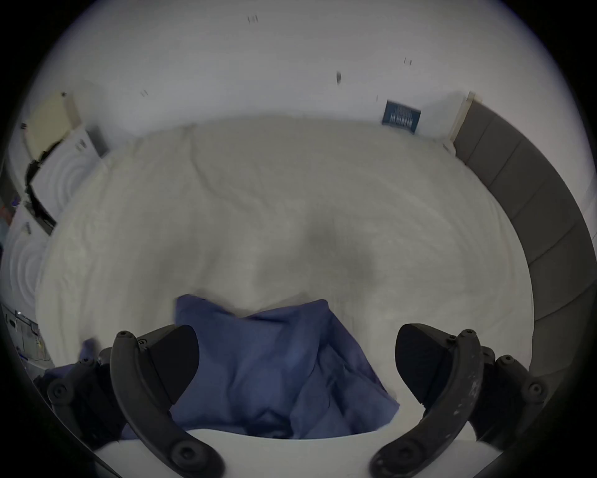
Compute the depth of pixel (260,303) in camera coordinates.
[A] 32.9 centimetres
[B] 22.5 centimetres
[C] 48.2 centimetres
[B] 22.5 centimetres
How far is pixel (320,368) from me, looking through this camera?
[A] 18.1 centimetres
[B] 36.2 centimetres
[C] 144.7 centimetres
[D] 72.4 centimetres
[A] 18.1 centimetres
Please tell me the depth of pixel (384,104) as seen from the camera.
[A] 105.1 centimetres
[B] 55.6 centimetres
[B] 55.6 centimetres
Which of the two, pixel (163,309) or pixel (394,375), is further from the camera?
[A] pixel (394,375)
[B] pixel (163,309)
[B] pixel (163,309)
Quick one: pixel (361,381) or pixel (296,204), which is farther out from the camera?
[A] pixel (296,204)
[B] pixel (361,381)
[A] pixel (296,204)
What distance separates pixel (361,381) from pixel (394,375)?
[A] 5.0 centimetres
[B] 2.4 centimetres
[A] 5.0 centimetres
